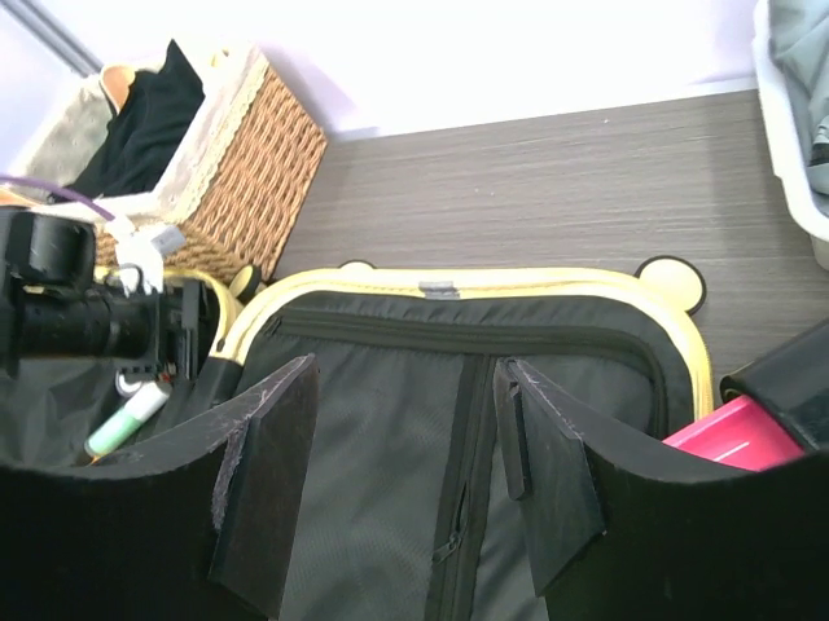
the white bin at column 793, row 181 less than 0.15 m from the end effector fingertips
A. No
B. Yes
A

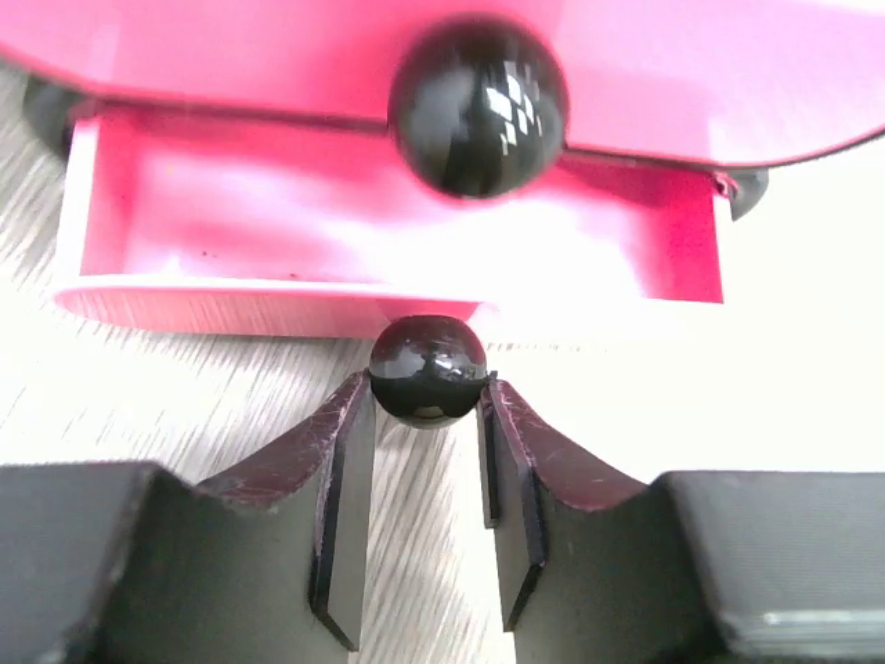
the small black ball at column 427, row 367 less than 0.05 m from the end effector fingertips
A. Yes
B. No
A

